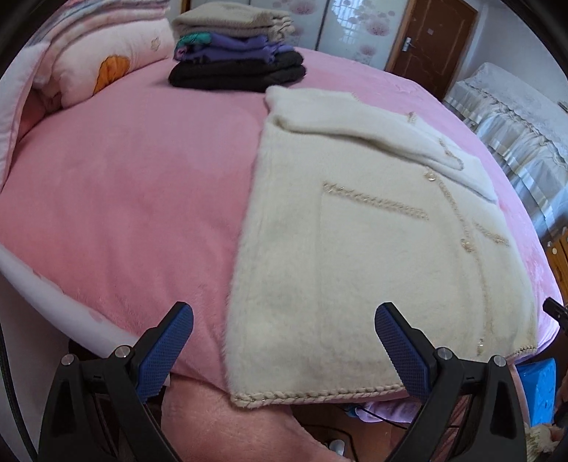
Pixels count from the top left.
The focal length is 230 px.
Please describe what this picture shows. A cream-coloured long-sleeved garment is spread out on a pink-covered bed, with a stack of folded clothes behind it, a brown door in the background and dark blue gripper fingers in the foreground.
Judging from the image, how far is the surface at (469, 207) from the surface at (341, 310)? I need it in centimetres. 32.0cm.
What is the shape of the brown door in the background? Rectangular.
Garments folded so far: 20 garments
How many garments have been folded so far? So far, 20 garments have been folded.
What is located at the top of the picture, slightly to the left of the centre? It is a stack of folded clothes or fabrics.
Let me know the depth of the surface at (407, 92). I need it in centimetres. 84.3cm.
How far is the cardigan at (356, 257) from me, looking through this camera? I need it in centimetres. 19.6cm.
